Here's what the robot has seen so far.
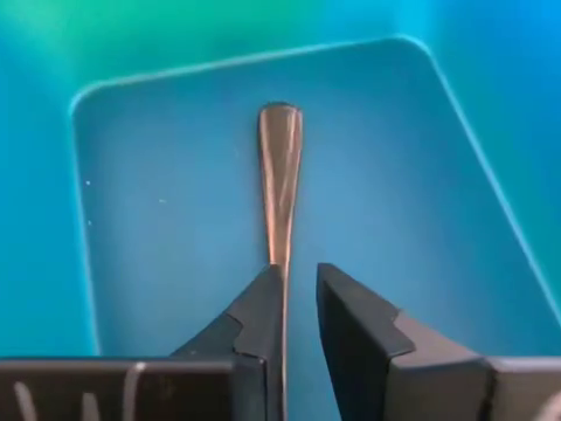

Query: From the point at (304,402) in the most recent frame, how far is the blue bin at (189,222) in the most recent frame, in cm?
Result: 7.6 centimetres.
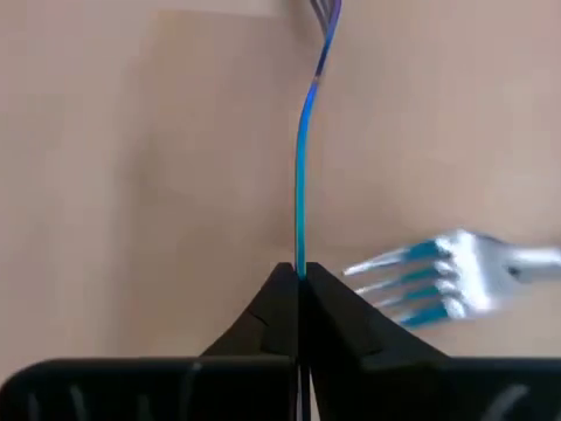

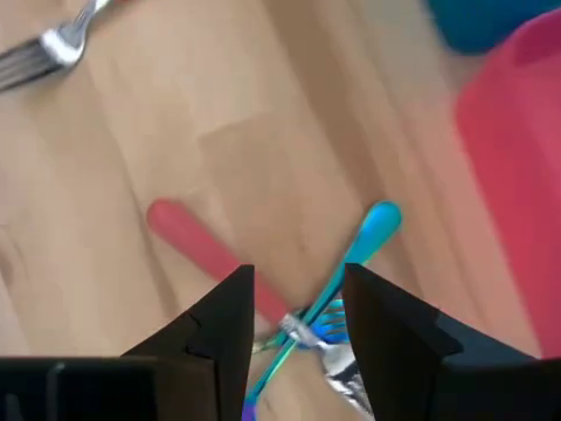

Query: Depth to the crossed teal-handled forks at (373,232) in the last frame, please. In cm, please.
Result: 21.5 centimetres.
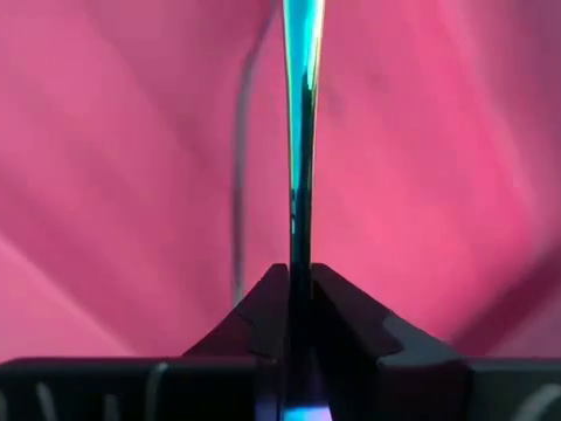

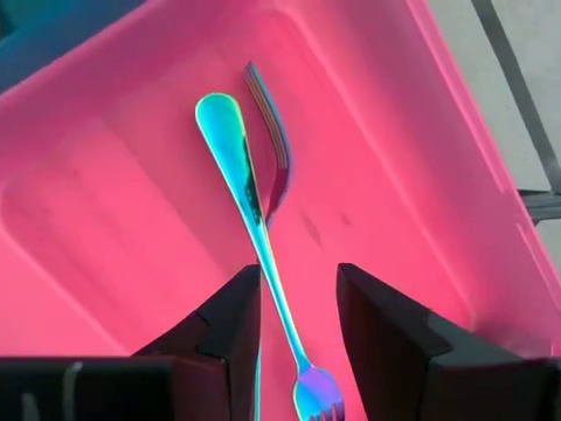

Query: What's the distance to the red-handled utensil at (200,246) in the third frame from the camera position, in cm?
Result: 20.9 centimetres.
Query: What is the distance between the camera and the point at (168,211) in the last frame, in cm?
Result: 17.7 centimetres.
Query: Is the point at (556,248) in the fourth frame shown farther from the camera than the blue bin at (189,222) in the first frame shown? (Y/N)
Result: Y.
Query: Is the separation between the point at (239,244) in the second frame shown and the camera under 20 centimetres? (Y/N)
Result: Y.
